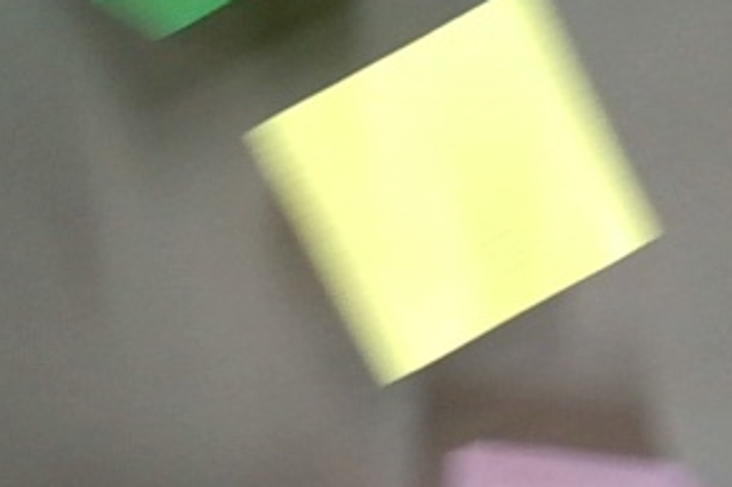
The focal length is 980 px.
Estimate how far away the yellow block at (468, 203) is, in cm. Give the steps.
Real size ~ 5.8 cm
Edges: (390, 57), (525, 308)
Size in the image = sqrt((525 - 390)**2 + (308 - 57)**2) = 285 px
Distance = focal length * real size / size in the image = 980 * 5.8 / 285 = 19.9 cm
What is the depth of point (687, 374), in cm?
27.5
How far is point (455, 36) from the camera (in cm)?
19.6
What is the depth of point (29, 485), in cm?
26.4
